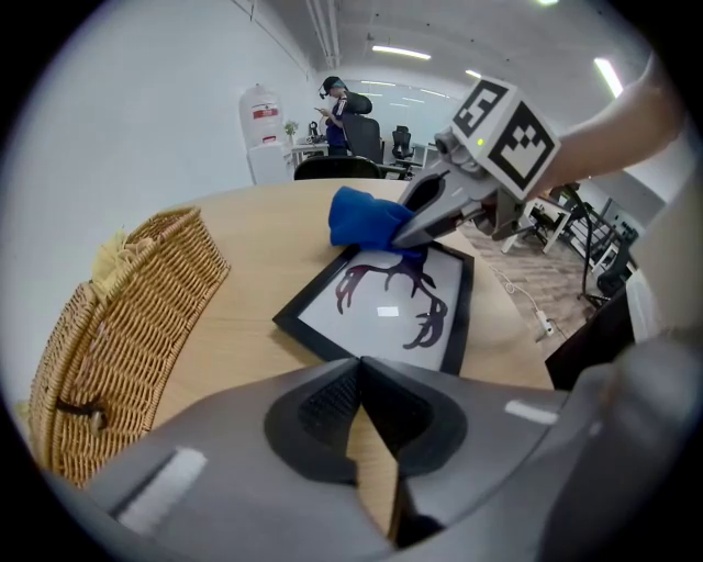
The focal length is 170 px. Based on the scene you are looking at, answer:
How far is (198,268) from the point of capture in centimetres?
14.1

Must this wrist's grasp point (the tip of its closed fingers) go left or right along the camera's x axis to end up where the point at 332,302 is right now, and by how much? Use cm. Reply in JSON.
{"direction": "left", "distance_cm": 2.7}

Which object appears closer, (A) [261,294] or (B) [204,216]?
(A) [261,294]

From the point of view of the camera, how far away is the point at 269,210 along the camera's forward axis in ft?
1.015

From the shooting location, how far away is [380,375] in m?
0.084

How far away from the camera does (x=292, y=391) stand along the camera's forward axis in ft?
0.205

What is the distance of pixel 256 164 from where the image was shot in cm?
104.9

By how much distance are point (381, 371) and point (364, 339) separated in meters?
0.046

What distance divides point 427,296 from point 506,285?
1.560 m

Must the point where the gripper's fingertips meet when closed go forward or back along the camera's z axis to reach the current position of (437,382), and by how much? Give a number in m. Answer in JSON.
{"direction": "back", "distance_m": 0.045}

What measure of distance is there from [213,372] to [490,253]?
6.774 feet

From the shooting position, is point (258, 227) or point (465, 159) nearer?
point (465, 159)

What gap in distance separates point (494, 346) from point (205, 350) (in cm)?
27.6

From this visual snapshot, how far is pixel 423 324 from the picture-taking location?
0.455 ft

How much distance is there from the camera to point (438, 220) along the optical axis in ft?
0.472

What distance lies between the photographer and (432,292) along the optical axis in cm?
16.2

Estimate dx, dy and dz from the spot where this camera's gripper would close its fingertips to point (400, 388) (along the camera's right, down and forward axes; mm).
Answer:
(15, -3, -41)

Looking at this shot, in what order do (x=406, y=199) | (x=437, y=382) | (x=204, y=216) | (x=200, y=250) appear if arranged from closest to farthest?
1. (x=437, y=382)
2. (x=200, y=250)
3. (x=406, y=199)
4. (x=204, y=216)

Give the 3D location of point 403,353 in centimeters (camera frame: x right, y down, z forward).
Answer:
(4.0, 5.8, 12.1)

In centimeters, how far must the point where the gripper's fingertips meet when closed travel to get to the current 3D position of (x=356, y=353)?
1.2

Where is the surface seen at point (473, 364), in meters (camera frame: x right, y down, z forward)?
(0.106, 0.074, 0.116)

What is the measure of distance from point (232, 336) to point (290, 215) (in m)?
0.234

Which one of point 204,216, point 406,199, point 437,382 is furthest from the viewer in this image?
point 204,216

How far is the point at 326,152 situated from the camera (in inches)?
62.01

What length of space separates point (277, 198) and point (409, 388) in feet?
1.426

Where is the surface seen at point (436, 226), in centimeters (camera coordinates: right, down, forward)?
(8.4, -5.5, 15.1)
